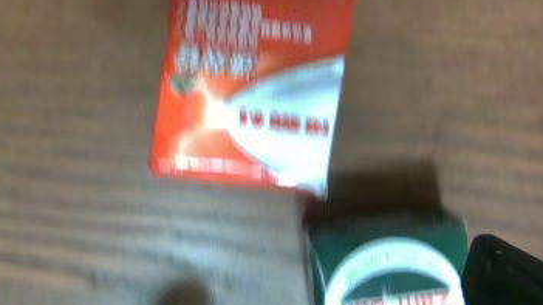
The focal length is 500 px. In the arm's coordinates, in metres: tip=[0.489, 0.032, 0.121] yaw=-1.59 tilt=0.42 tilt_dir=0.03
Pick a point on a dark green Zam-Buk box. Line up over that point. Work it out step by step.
Dark green Zam-Buk box: at (385, 265)
Spot straight below the gripper: (215, 165)
Gap right in the image ~ 0.068 m
Gap up in the image ~ -0.040 m
Image right, in the arm's axes = (cos(yaw), sin(yaw)) = (cos(-1.59), sin(-1.59)) = (-0.019, -1.000)
Image up, in the arm's axes = (-sin(yaw), cos(yaw)) = (1.000, -0.019)
Move = gap right * image right + gap up * image up = 0.068 * (-0.019, -1.000) + (-0.040) * (1.000, -0.019) = (-0.041, -0.067) m
Target = tip + move = (0.489, 0.032) + (-0.041, -0.067) = (0.448, -0.035) m
Length of the move = sqrt((-0.041)**2 + (-0.067)**2) = 0.079 m
Already lined up (within 0.02 m)? 0.079 >= 0.02, so no
